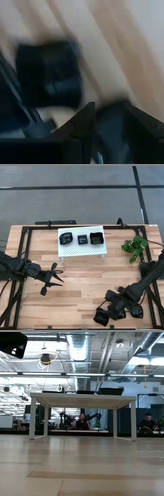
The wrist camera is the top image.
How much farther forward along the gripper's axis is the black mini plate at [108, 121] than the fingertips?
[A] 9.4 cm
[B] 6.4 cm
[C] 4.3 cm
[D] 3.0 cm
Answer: B
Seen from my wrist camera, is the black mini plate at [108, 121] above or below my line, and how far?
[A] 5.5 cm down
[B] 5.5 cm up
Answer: A
